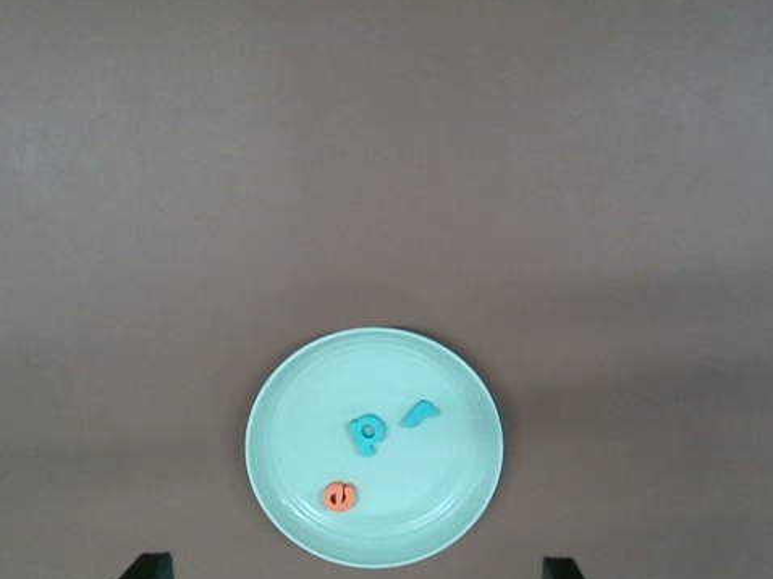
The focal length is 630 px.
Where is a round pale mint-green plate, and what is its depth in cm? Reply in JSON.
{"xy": [427, 479], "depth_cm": 51.2}
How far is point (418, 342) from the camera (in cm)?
47.4
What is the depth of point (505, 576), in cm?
53.9
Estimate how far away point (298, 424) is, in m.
0.50
